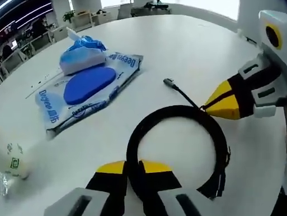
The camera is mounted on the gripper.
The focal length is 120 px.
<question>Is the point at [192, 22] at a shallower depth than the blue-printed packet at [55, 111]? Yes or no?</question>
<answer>no</answer>
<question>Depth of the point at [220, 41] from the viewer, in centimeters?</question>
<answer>approximately 44.4 cm</answer>
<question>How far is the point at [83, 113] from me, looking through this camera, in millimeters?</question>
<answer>approximately 166 mm</answer>
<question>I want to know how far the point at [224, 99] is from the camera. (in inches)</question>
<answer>approximately 5.0 in</answer>
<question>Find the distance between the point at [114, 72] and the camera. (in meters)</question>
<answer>approximately 0.225 m</answer>
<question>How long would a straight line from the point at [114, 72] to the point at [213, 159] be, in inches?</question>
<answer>approximately 8.9 in</answer>
